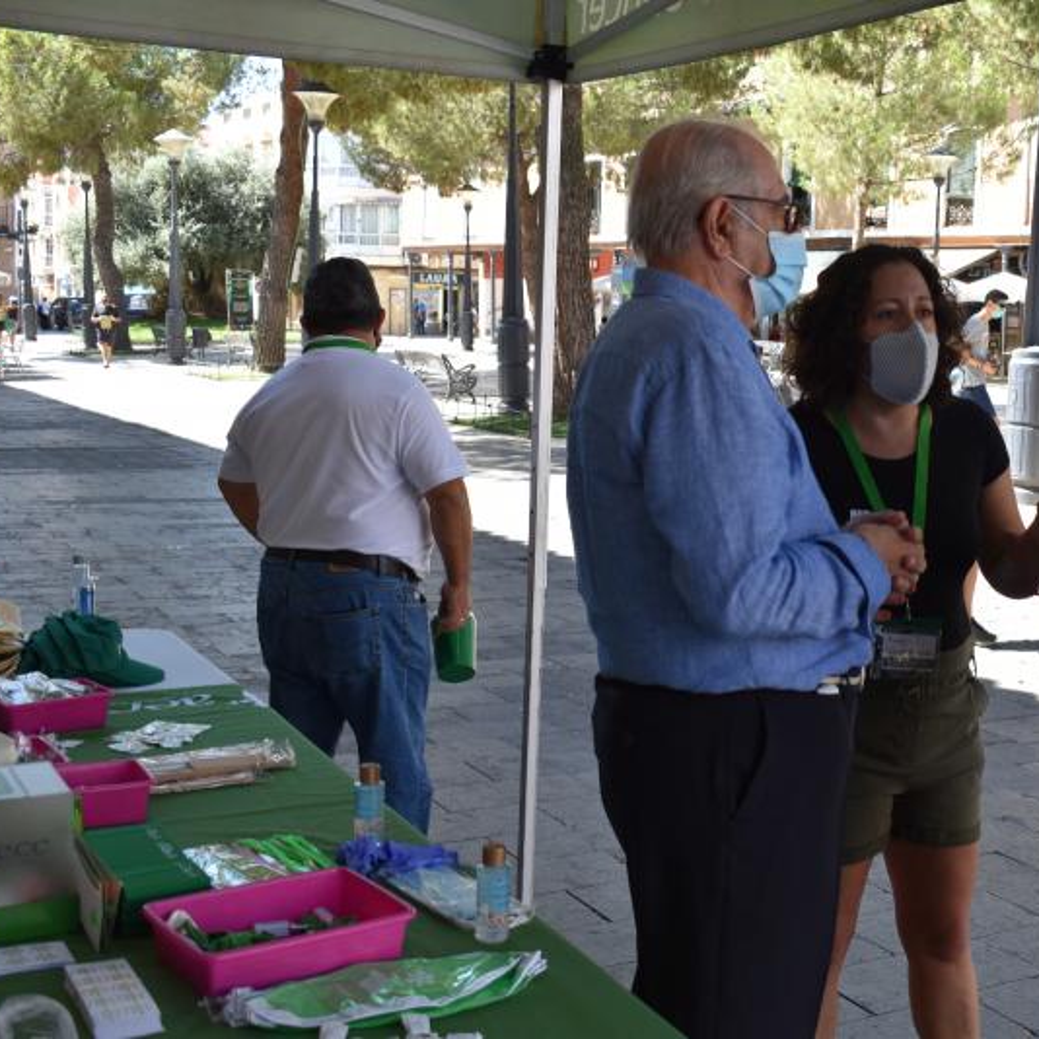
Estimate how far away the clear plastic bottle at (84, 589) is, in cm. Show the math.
Edges: (84, 557), (85, 616)
True size ≈ 14.7 cm
Size in the image = √((85 - 84)² + (616 - 557)²) = 59 px
Focal length ≈ 1620 px
Depth = focal length × true size / size in the image = 1620 × 14.7 / 59 = 403.6 cm
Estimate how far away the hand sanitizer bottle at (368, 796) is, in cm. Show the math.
Edges: (369, 762), (369, 838)
True size ≈ 11.8 cm
Size in the image = 838 - 762 = 76 px
Depth = focal length × true size / size in the image = 1620 × 11.8 / 76 = 251.5 cm
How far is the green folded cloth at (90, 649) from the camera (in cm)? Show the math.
Edges: (21, 647), (164, 672)
True size ≈ 32.0 cm
Size in the image = √((164 - 21)² + (672 - 647)²) = 145 px
Depth = focal length × true size / size in the image = 1620 × 32.0 / 145 = 357.5 cm
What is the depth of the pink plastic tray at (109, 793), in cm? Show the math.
Edges: (61, 777), (150, 777)
True size ≈ 14.5 cm
Size in the image = 150 - 61 = 89 px
Depth = focal length × true size / size in the image = 1620 × 14.5 / 89 = 263.9 cm
